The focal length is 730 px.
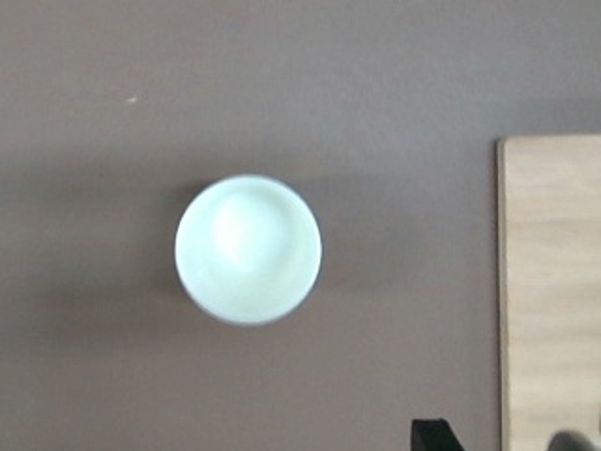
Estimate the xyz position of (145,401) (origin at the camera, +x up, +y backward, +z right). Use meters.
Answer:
(-0.112, -0.468, -0.100)

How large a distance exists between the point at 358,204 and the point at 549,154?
11.8 cm

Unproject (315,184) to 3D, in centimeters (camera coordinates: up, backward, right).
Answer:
(2.6, -45.7, 0.9)

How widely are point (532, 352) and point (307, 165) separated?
0.178 m

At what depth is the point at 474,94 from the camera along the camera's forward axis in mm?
454

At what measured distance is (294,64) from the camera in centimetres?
44.8

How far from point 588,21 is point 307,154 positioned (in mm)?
191

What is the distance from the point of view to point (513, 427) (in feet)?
1.529

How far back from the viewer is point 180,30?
444mm

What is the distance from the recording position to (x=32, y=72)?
0.444 metres

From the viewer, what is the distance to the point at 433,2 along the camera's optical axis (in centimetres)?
44.7

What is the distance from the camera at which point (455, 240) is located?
463 millimetres

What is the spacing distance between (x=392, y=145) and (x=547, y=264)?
118 millimetres

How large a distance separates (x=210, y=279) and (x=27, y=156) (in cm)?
15.7

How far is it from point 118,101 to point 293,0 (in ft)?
0.415

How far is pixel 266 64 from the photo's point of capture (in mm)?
448

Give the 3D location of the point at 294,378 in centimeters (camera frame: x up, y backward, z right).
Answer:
(-9.6, -46.9, -0.4)

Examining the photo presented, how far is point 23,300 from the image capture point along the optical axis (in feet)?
1.505
